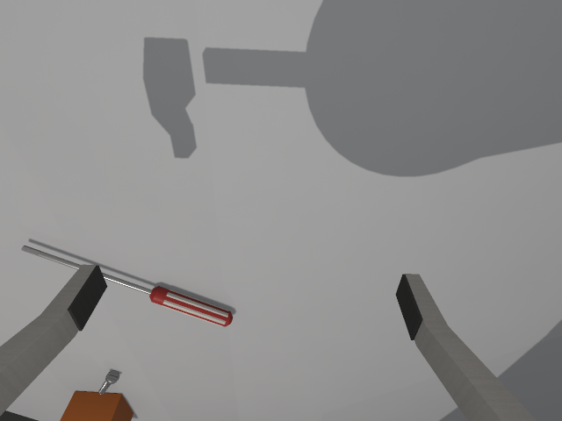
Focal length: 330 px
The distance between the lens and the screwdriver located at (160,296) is twenty-three centimetres.
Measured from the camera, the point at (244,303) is twenty-four centimetres away.
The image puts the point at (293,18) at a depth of thirteen centimetres.
